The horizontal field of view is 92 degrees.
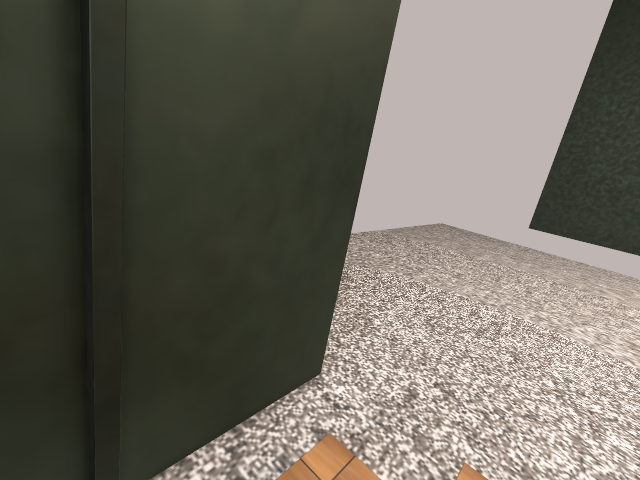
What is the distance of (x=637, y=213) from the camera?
4660 mm

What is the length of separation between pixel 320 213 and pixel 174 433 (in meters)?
0.479

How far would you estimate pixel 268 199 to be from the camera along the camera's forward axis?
20.88 inches

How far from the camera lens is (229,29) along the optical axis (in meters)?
0.396

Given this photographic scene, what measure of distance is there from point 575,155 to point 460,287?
196.85 inches

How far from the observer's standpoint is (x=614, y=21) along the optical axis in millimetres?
4654

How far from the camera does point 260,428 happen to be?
66.3 cm

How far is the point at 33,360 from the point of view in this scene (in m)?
0.350

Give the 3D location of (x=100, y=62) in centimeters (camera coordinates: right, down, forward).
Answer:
(-20.6, -16.7, 29.0)

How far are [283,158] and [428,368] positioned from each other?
2.679 ft

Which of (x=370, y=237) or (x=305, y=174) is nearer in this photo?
(x=305, y=174)

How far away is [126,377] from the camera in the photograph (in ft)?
1.442

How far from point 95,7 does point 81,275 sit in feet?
0.896

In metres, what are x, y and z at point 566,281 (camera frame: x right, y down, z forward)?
(1.886, 0.318, 2.367)

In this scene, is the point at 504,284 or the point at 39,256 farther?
the point at 504,284

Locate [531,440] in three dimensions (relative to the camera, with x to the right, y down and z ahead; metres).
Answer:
(0.527, 0.499, 0.770)

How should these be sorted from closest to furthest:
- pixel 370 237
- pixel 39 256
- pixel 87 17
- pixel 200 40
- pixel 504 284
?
1. pixel 87 17
2. pixel 39 256
3. pixel 200 40
4. pixel 504 284
5. pixel 370 237

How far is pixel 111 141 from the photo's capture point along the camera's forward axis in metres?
0.316

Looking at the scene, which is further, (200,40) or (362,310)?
(362,310)

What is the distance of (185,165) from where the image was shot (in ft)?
1.340

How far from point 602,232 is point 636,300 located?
3.572 metres

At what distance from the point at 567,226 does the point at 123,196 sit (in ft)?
21.526

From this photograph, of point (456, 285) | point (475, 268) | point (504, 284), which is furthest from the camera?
point (475, 268)
